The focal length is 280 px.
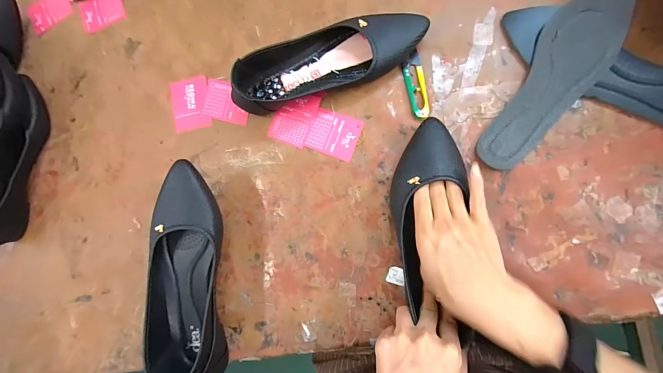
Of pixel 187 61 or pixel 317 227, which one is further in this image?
pixel 187 61

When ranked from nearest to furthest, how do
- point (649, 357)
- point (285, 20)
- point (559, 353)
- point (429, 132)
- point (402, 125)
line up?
point (559, 353)
point (429, 132)
point (402, 125)
point (285, 20)
point (649, 357)

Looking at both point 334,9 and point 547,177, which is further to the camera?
point 334,9

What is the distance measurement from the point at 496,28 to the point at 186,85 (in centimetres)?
42.4

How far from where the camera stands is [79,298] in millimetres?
413

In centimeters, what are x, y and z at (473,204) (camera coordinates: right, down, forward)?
(14.7, 1.9, 29.4)

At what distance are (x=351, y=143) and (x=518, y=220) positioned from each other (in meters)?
0.22

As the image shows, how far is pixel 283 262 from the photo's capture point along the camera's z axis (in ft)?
1.23

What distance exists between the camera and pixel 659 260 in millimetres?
308

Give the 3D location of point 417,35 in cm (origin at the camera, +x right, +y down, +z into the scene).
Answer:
(10.4, -18.3, 34.4)

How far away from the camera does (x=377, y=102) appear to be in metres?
0.37

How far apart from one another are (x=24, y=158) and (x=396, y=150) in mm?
539

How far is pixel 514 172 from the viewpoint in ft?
1.11

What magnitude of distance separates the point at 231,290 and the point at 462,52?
17.00 inches

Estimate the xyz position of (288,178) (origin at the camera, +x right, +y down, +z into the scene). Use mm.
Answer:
(-57, -11, 380)

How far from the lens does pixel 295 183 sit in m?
0.38

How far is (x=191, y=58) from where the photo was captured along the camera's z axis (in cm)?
41.4

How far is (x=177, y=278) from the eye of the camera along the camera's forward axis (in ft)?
1.15

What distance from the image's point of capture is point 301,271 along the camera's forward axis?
1.213ft

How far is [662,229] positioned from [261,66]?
1.661 ft

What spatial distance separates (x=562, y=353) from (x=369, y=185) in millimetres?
233

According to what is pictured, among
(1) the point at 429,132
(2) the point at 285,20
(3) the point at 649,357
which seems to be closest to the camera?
(1) the point at 429,132

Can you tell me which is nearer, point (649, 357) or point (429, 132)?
point (429, 132)
